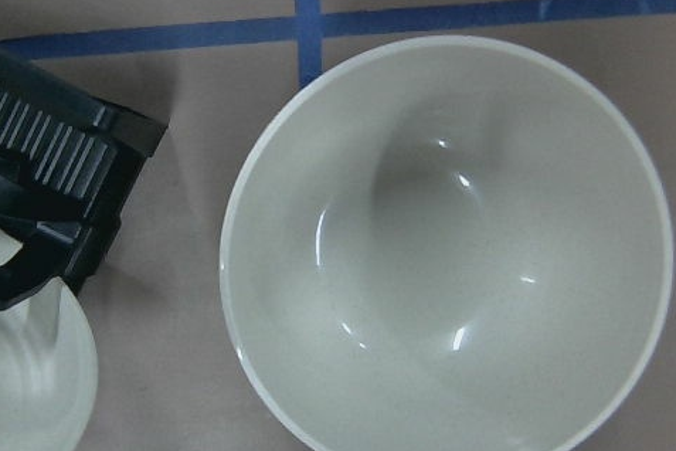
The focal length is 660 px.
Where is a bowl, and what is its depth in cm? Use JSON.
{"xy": [447, 258], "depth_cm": 28.8}
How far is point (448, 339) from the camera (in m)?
0.28
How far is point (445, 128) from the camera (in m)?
0.28
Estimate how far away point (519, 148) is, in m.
0.27
